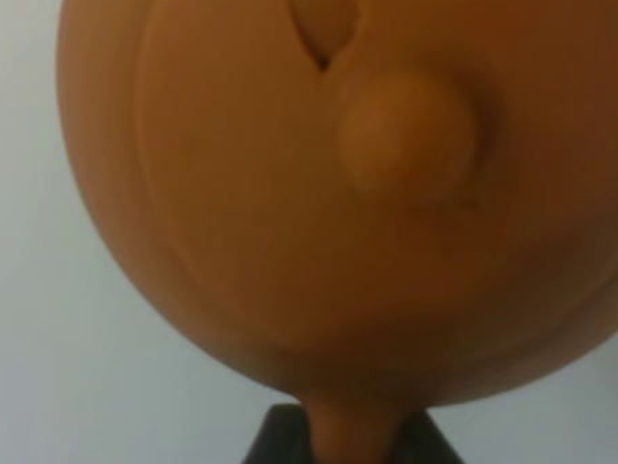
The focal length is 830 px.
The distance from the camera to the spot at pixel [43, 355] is 0.265 metres.
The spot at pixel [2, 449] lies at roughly 0.280 metres from the camera.
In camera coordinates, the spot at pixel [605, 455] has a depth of 0.268 metres.
